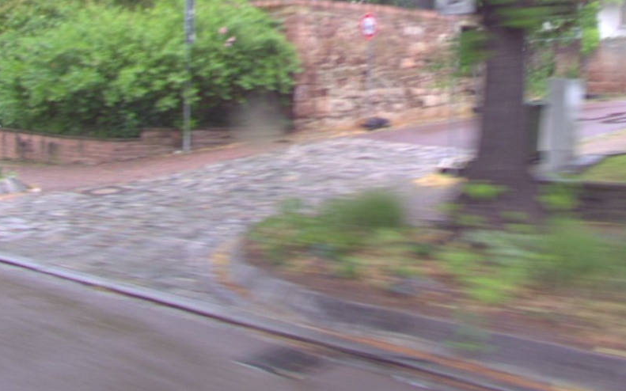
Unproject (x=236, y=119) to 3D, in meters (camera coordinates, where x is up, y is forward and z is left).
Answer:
(1.72, 18.17, 1.77)

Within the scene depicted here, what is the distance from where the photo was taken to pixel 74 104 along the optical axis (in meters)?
16.7

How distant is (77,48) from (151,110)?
275cm

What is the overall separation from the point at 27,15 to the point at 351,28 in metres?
8.20

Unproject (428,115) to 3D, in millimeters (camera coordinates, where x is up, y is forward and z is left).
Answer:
(2124, 21108, -3112)

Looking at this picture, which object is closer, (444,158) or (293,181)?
(293,181)

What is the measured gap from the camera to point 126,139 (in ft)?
53.7

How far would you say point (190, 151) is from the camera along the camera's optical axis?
16960 mm

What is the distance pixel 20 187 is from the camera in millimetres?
13211

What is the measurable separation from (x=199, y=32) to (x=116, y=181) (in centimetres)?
534

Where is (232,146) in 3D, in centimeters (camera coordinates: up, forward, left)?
(105, 1718, 174)

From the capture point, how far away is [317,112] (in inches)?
738

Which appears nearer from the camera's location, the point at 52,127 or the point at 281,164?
the point at 281,164

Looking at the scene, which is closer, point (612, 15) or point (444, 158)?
point (444, 158)

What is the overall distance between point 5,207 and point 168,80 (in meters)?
5.47

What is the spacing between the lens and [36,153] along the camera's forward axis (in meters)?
17.6

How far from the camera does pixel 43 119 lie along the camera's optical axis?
18.1 m

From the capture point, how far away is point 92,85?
52.7 ft

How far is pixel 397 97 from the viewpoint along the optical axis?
20411 mm

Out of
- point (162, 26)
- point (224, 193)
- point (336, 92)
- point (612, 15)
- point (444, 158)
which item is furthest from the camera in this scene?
point (612, 15)

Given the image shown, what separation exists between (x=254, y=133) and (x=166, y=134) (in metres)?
2.20

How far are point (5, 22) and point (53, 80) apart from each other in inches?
173

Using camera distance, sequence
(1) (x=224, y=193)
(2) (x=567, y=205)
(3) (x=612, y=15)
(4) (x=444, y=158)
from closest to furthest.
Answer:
(2) (x=567, y=205) → (1) (x=224, y=193) → (4) (x=444, y=158) → (3) (x=612, y=15)
